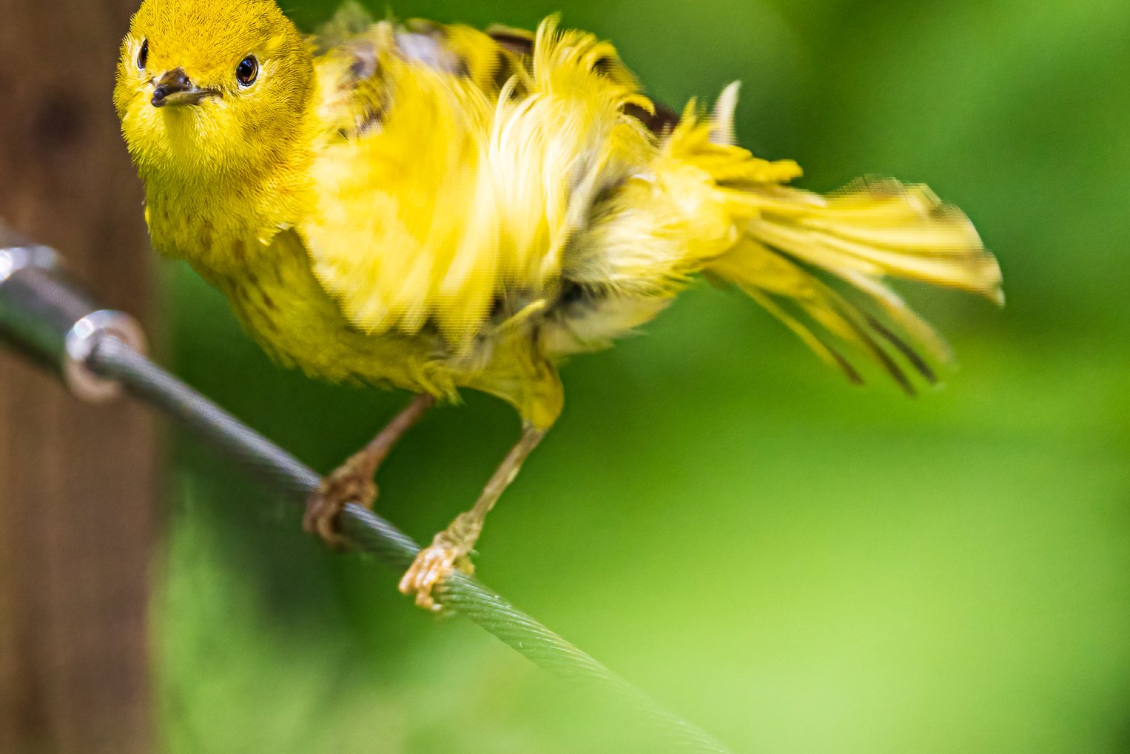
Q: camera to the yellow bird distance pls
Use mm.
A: Around 259 millimeters.
